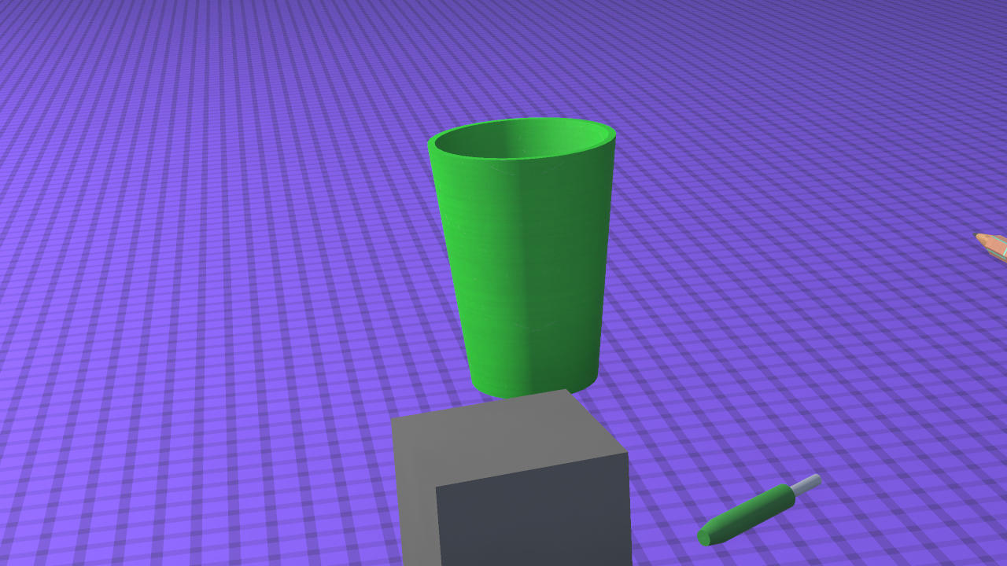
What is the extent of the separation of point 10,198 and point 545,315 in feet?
1.71

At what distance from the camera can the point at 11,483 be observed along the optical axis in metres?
0.61

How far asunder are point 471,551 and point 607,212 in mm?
220

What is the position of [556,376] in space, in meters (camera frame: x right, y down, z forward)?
(0.021, 0.038, 0.654)

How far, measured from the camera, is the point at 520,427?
491mm

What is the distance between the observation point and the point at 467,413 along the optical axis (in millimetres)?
504

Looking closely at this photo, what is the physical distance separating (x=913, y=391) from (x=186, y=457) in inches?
11.28

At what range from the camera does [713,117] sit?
114.8 cm

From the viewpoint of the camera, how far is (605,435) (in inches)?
18.95

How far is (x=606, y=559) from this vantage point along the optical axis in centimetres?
47.7

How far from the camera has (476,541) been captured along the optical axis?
0.46 metres

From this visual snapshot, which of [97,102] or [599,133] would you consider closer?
[599,133]

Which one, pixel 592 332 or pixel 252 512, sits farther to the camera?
pixel 592 332

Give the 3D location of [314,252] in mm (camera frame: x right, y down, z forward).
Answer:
(-103, -16, 879)

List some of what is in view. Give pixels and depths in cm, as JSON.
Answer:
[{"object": "cup", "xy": [527, 247], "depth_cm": 62.9}]

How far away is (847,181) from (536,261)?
0.38m

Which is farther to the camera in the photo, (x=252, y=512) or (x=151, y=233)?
(x=151, y=233)

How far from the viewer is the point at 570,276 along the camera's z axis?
0.64 m
